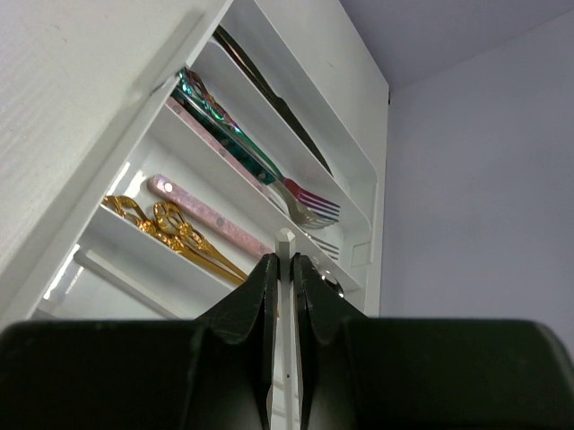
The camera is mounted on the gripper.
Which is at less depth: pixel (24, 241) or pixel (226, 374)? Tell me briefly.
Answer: Of the two, pixel (24, 241) and pixel (226, 374), the one nearest the camera is pixel (226, 374).
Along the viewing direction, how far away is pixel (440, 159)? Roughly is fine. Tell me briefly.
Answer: Measured from the camera, pixel (440, 159) is 59 centimeters away.
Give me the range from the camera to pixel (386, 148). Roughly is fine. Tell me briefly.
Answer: Pixel (386, 148) sits 63 centimeters from the camera.
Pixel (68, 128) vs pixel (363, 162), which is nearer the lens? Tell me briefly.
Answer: Weighing pixel (68, 128) against pixel (363, 162) for camera distance, the nearer is pixel (68, 128).
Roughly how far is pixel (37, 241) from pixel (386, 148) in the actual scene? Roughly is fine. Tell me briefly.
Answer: Measured in 3D, the distance from pixel (37, 241) to pixel (386, 148) is 56 centimeters.
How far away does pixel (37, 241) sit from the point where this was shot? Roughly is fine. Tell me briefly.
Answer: Pixel (37, 241) is at a depth of 18 centimeters.
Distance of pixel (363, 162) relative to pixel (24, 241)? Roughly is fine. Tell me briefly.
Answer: As the crow flies, pixel (24, 241) to pixel (363, 162) is 36 centimeters.
